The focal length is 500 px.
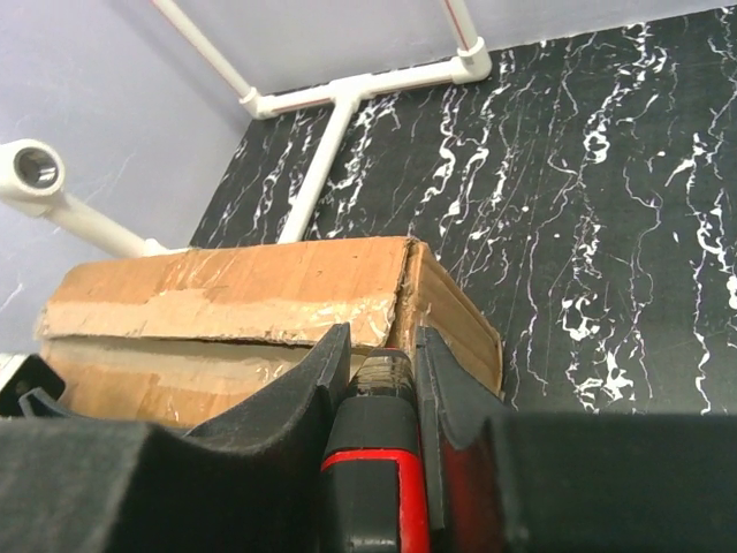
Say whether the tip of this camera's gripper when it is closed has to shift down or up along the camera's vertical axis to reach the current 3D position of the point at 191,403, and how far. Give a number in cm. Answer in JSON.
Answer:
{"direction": "down", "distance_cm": 5.7}

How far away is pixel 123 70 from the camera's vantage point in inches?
28.80

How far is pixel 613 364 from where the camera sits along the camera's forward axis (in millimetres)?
386

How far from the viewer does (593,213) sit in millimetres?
459

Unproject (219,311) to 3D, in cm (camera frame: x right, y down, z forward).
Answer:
(-8.2, 2.0, 28.6)

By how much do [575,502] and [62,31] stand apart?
2.684 feet

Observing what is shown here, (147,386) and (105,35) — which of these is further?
(105,35)

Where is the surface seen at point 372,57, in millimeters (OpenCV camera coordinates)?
(7, -321, 732)

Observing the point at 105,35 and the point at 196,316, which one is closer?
the point at 196,316

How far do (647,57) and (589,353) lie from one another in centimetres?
34.5

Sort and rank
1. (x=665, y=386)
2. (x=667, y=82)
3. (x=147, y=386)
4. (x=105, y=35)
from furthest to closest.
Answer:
(x=105, y=35)
(x=667, y=82)
(x=665, y=386)
(x=147, y=386)

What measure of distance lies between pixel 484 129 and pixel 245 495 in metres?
0.585

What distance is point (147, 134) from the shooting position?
76.4cm

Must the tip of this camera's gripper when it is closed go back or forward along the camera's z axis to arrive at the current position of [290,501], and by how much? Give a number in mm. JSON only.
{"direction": "back", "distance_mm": 77}

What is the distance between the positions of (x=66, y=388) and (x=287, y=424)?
34.3 cm

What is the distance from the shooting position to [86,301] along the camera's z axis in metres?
0.360

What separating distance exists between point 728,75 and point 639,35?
0.390 feet

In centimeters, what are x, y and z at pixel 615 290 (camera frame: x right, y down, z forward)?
(21.3, 1.2, 41.3)

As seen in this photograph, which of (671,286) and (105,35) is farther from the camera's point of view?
(105,35)

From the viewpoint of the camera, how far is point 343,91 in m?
0.707

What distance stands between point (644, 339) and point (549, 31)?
0.414m

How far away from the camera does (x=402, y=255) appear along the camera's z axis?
0.824 feet

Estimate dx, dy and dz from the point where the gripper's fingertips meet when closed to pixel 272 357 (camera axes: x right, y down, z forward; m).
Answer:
(-0.058, 0.026, 0.134)

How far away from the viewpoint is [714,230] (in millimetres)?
394

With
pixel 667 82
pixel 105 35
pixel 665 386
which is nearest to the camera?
pixel 665 386

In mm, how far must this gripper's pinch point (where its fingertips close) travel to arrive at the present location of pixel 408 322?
93

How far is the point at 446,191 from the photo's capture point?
564 millimetres
